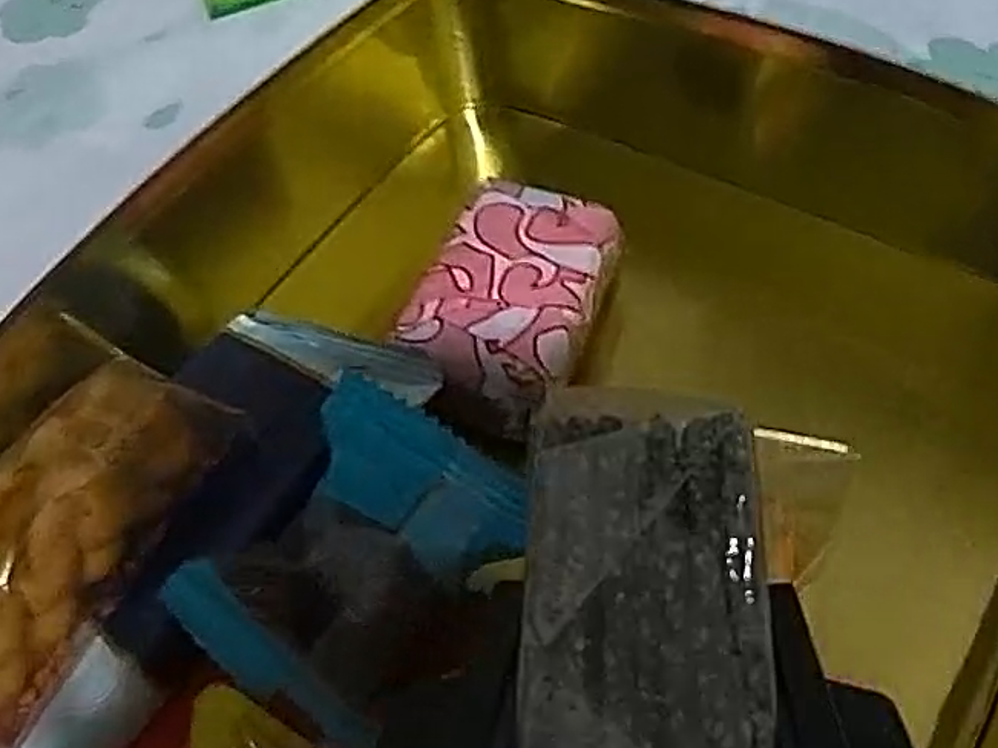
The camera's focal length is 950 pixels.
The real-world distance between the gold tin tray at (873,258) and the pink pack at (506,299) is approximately 85 mm.
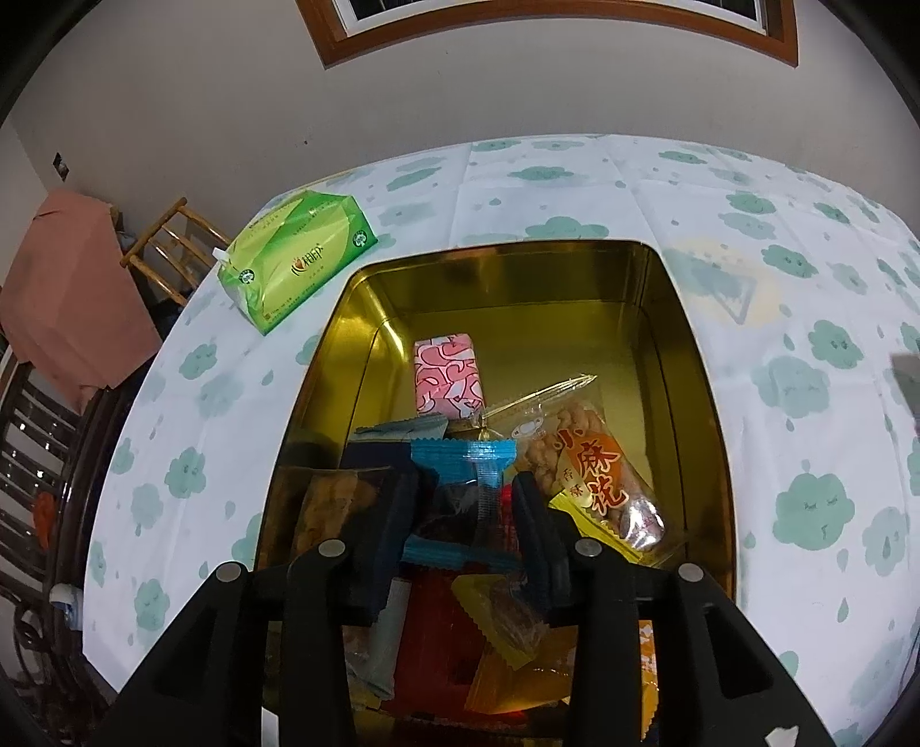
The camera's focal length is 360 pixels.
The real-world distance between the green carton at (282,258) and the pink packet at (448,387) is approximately 196 mm.
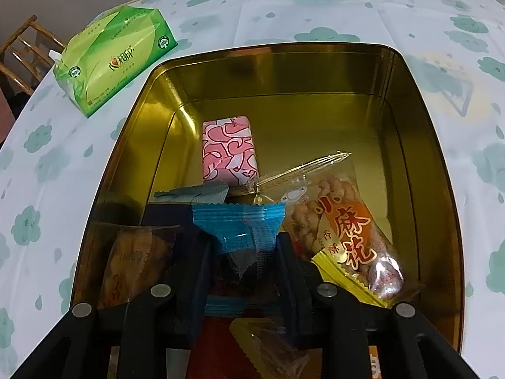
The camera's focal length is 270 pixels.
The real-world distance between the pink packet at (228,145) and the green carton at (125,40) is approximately 186 mm.
